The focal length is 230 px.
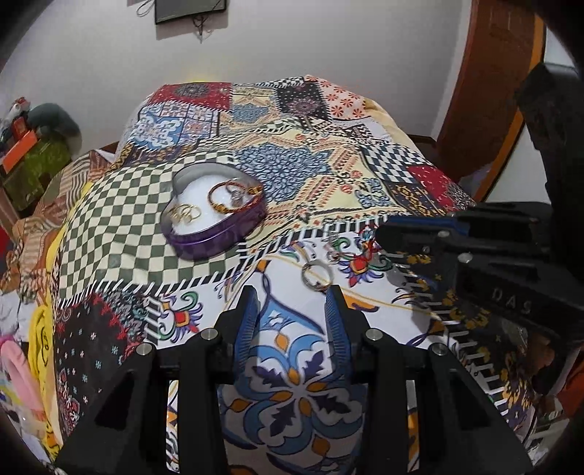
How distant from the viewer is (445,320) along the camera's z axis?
0.371ft

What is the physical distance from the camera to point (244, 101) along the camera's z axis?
57.1cm

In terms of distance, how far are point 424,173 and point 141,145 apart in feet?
1.687

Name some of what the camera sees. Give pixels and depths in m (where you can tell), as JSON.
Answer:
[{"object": "purple heart-shaped tin", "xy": [215, 216], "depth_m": 0.187}, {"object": "patchwork bedspread", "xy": [204, 289], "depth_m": 0.164}, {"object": "thin gold chain", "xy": [330, 272]}]

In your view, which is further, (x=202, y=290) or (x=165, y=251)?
(x=165, y=251)

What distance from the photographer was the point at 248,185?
8.16 inches

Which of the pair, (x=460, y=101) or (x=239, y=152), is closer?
(x=239, y=152)

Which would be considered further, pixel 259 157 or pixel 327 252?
pixel 259 157

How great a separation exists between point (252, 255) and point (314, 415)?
0.126 metres

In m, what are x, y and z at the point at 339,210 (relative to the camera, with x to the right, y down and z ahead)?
(0.041, -0.022, 0.192)

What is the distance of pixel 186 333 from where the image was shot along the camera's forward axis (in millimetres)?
131

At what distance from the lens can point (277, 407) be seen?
0.279 feet

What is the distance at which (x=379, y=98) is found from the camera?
55.27 inches

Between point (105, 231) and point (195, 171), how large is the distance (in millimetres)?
121

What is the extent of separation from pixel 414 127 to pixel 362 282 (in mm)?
2145

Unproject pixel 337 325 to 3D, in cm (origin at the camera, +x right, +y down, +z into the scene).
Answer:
(1.9, 3.8, 8.9)

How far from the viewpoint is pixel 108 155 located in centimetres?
61.8

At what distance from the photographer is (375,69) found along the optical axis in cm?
120.4
